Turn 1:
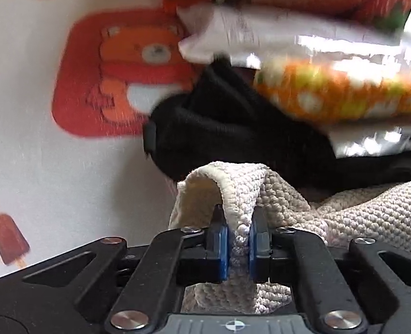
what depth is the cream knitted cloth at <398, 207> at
~158 mm
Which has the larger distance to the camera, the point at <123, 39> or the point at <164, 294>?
the point at <123, 39>
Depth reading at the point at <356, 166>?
~187 mm
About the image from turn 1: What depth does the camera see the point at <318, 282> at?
~75 mm
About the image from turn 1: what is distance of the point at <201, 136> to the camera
~181 mm
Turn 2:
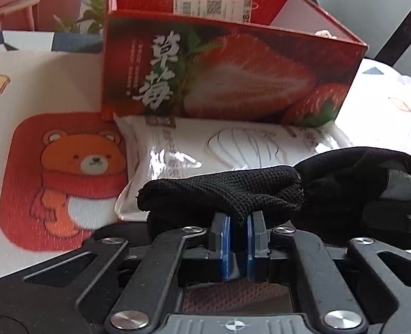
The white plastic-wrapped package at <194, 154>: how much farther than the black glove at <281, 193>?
~161 mm
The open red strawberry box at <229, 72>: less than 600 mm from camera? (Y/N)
Y
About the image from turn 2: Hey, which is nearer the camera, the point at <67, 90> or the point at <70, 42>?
the point at <67, 90>
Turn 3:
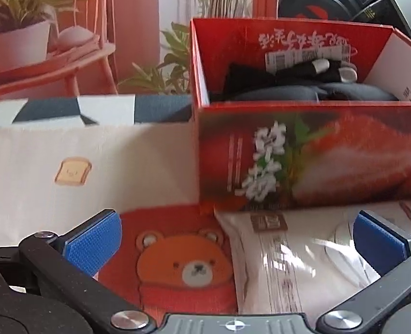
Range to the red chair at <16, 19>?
~605 mm
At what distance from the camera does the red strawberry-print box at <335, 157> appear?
~319 mm
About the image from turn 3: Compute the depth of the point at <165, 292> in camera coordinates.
~301 mm
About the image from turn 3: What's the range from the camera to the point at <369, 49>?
~480 mm
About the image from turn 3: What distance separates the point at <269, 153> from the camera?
~312 mm
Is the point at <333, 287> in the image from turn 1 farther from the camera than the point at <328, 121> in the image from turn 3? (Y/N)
N
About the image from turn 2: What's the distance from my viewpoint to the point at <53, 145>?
~346 mm
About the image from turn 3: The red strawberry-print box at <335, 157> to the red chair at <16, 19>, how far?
~640 mm
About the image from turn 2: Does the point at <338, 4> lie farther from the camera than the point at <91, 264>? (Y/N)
Y
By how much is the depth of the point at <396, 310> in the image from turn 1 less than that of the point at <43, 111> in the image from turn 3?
450 mm
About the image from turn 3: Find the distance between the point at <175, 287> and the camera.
~305 mm
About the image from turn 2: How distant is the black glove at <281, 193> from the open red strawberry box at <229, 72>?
~237 mm
